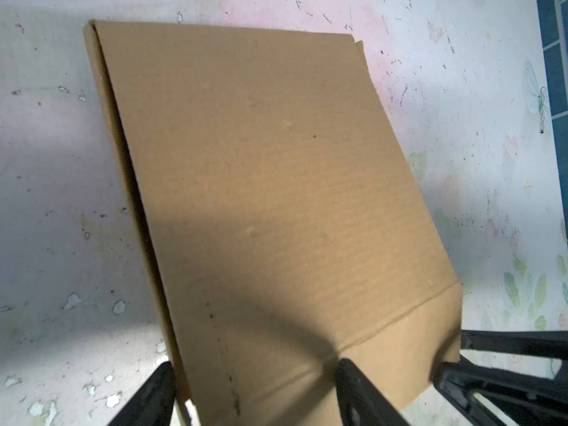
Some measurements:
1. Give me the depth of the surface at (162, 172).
about 3.5 inches
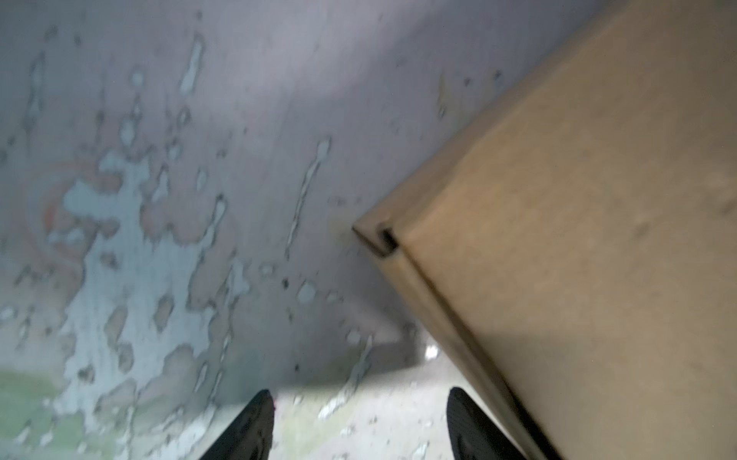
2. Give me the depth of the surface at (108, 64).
about 3.1 inches
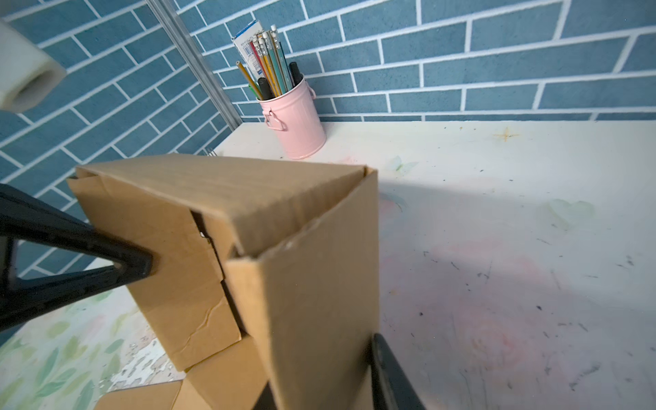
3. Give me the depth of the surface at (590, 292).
about 7.7 inches
